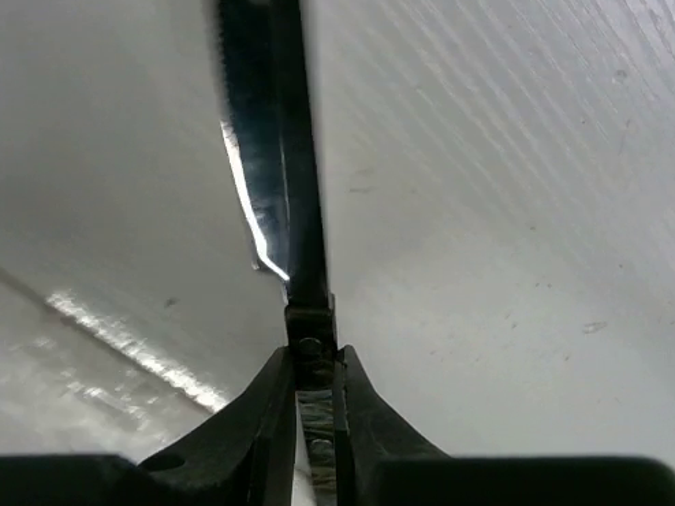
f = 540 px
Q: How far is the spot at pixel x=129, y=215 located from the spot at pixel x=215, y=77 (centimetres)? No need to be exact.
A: 5 cm
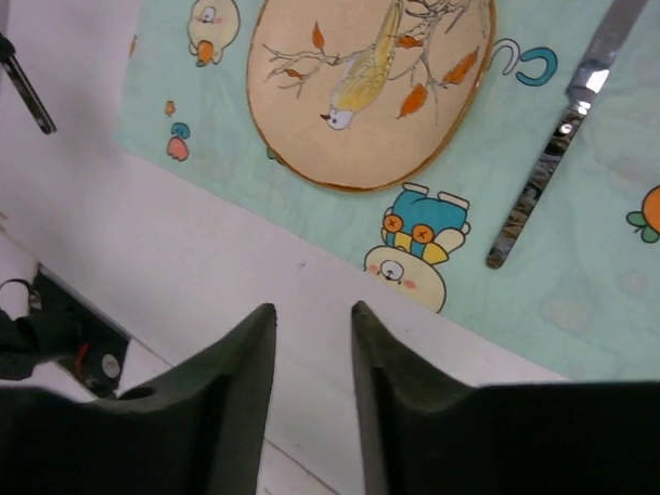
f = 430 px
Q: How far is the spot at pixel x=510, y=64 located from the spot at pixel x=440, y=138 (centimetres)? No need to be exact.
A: 7 cm
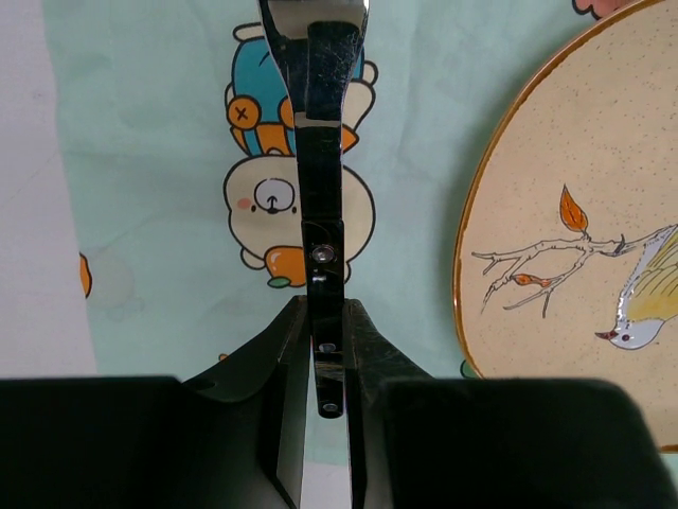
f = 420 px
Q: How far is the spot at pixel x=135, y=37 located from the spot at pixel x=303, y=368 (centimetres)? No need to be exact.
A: 16 cm
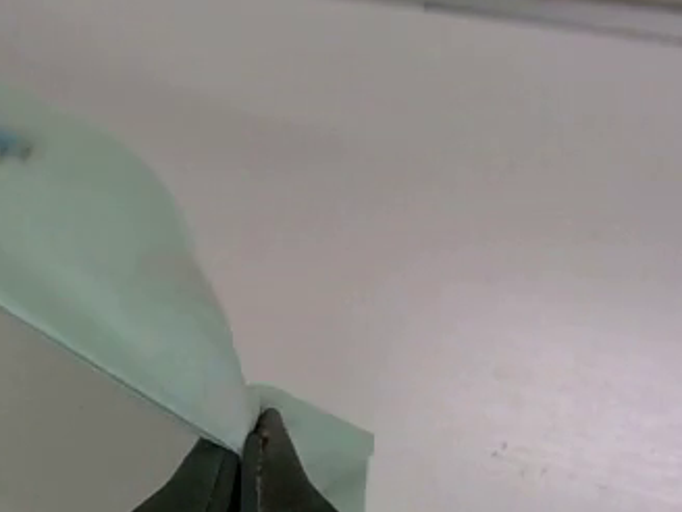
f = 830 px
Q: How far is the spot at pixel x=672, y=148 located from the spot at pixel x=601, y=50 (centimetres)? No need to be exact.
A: 9 cm
